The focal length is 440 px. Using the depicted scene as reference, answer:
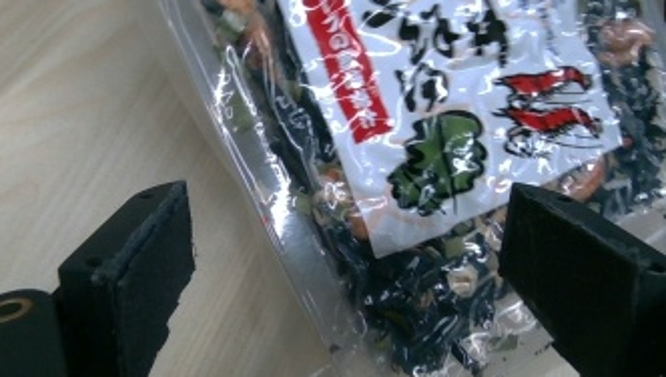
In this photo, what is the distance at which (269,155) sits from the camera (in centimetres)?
12.0

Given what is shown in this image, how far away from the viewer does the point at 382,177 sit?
0.125 meters

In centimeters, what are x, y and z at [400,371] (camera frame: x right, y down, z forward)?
(2.0, 5.5, 13.3)

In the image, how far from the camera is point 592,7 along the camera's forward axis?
148mm

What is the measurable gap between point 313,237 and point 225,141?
3.7 centimetres

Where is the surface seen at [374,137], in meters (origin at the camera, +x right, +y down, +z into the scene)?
(0.011, -0.014, 0.124)

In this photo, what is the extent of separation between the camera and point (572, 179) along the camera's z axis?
0.144 meters

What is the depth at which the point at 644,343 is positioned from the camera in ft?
0.225

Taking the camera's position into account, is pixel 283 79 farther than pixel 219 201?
No

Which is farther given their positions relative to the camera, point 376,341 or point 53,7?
point 53,7

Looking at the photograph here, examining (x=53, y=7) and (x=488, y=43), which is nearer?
(x=488, y=43)

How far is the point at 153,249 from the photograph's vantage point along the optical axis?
7.3cm

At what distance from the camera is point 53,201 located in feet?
0.446

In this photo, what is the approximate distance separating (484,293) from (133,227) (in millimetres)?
107

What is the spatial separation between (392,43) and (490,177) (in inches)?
1.97

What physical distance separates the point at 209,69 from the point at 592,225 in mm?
97

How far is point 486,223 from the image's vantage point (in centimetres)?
13.6
